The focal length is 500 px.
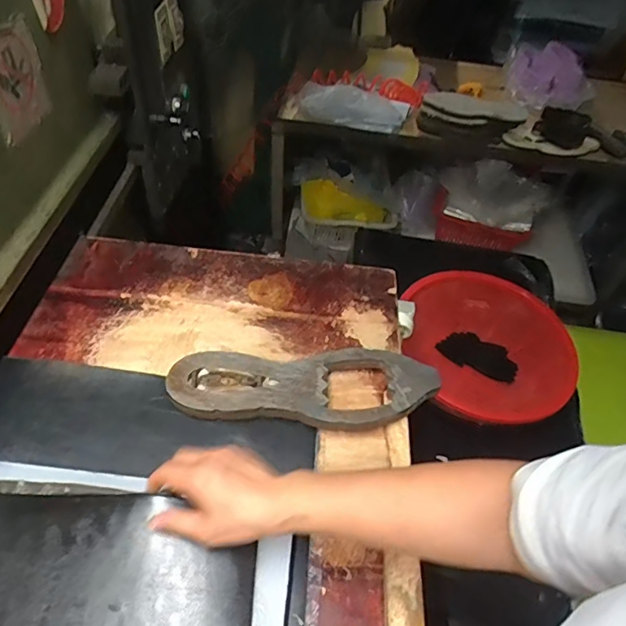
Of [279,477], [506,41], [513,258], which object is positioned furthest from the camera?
[506,41]

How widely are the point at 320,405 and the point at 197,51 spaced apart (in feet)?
3.086

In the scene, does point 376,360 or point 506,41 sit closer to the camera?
point 376,360

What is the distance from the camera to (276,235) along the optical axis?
1669mm

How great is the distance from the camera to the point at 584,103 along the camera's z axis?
1481 millimetres

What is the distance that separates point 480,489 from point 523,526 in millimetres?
51

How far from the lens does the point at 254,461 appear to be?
1.467 feet

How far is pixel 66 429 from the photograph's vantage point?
543 mm

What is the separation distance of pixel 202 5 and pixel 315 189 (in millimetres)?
694

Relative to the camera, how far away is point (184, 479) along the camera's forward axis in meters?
0.419

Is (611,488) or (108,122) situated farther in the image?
(108,122)

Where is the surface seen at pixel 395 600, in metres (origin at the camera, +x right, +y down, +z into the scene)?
(0.075, 0.262, 0.456)

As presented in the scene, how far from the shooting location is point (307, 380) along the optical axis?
58.1cm

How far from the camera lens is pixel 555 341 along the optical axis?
3.717 ft

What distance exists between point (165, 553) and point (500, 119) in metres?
1.230

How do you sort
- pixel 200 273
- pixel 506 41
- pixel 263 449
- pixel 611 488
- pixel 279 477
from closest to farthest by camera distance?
pixel 611 488, pixel 279 477, pixel 263 449, pixel 200 273, pixel 506 41

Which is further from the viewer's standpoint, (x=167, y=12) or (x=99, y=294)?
(x=167, y=12)

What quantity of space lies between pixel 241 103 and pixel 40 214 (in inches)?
38.37

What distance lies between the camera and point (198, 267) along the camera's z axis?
727 millimetres

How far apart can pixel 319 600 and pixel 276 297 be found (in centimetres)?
37.7

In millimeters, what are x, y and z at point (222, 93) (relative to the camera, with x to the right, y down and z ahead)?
(-247, -597, 1363)

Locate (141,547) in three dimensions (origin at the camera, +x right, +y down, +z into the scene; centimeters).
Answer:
(-15.2, 20.7, 44.1)

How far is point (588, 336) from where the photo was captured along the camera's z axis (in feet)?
4.810
